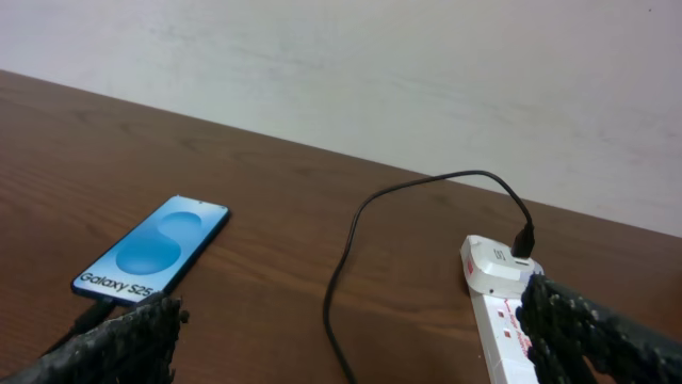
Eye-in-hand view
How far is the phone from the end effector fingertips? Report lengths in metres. 0.284 meters.
